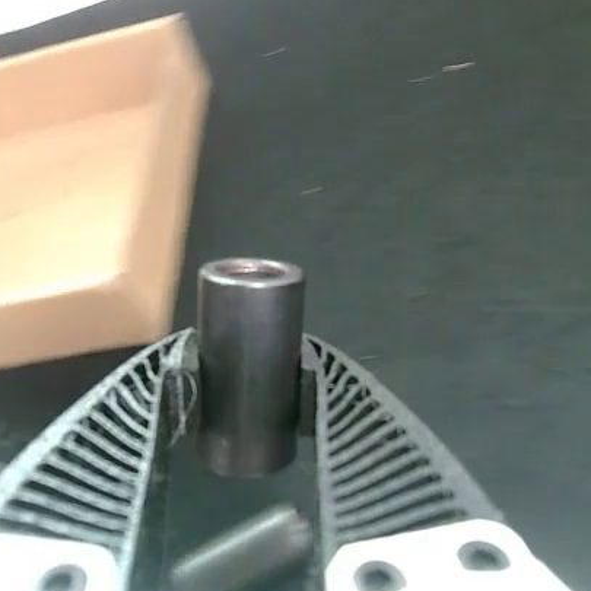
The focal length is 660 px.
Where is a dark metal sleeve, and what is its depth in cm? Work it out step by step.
Position in the image: (248, 365)
Edge pixels: (250, 259), (250, 476)
Span in pixels = 476 - 259 = 217 px
Physical span ≈ 4.0 cm
Distance from the camera = focal length × physical span / span in pixels = 660 × 4.0 / 217 = 12.2 cm
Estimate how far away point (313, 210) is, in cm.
28.1
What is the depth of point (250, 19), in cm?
41.2
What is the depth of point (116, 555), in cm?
7.8
